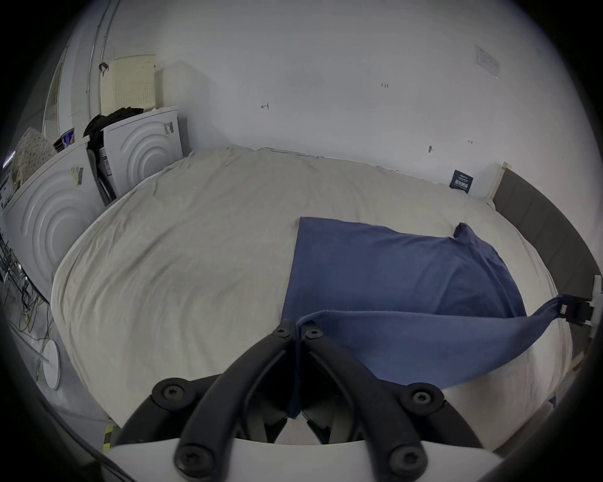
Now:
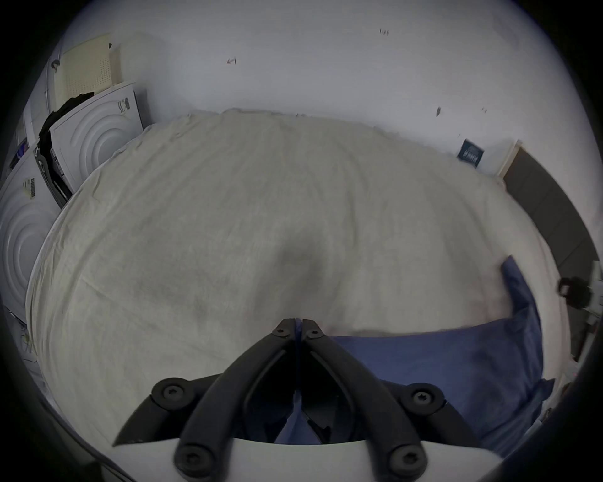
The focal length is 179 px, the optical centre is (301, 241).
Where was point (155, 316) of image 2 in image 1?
[244, 265]
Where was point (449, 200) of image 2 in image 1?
[428, 216]
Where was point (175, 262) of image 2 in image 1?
[256, 239]
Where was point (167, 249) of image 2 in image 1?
[249, 232]
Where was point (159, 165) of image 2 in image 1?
[220, 184]
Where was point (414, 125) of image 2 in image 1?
[410, 162]
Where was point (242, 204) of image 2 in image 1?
[294, 213]
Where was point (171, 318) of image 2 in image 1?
[257, 265]
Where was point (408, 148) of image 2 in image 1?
[402, 182]
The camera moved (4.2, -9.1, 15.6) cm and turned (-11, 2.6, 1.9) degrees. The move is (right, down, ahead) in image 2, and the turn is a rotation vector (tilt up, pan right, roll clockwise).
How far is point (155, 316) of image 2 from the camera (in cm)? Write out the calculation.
Same point in image 1: (244, 265)
Lens distortion: too large to triangulate
Depth ≈ 13.5 cm
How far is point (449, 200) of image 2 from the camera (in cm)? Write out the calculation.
Same point in image 1: (428, 216)
Lens distortion: too large to triangulate
Depth ≈ 30.9 cm
